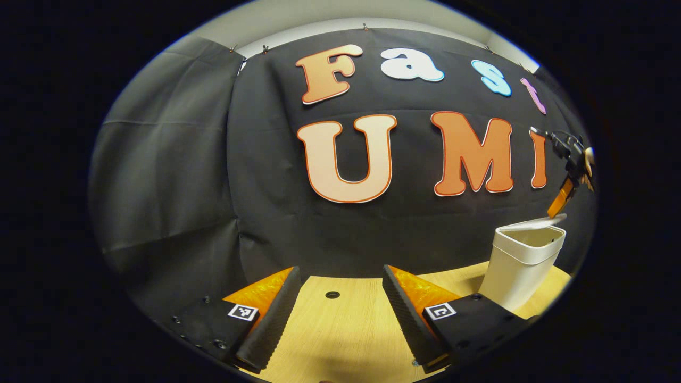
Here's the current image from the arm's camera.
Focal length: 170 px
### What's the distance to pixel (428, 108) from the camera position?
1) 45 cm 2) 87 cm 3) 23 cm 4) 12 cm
1) 45 cm

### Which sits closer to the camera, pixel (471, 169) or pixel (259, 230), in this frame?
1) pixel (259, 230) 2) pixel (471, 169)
2) pixel (471, 169)

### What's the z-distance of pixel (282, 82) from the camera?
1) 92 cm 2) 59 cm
2) 59 cm

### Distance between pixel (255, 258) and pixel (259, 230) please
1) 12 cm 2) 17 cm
1) 12 cm

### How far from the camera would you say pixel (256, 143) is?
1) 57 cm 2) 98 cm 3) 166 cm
1) 57 cm

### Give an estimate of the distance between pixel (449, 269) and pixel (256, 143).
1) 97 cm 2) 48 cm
1) 97 cm

